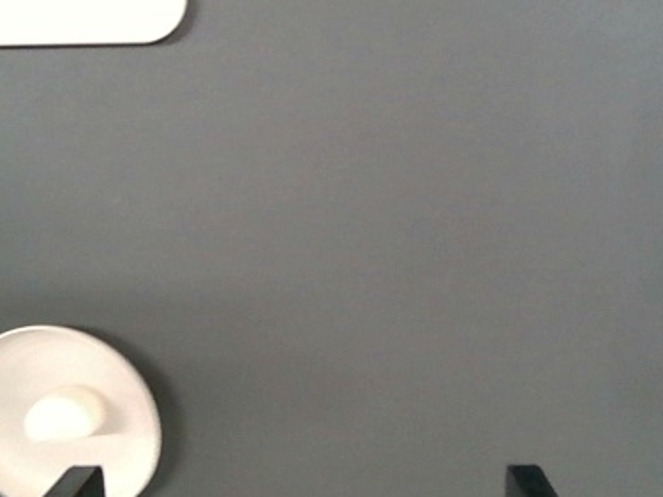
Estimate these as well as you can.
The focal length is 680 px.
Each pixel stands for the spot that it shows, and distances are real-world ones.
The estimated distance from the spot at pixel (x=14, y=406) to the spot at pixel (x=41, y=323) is 9 cm.
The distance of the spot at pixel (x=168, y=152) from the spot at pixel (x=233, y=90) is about 8 cm.
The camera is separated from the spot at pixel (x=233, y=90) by 57 cm.
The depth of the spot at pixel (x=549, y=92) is 54 cm.
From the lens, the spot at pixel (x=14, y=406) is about 66 cm away.
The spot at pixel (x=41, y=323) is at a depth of 64 cm.
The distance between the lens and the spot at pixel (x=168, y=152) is 59 cm.
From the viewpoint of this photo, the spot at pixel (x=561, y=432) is 61 cm away.
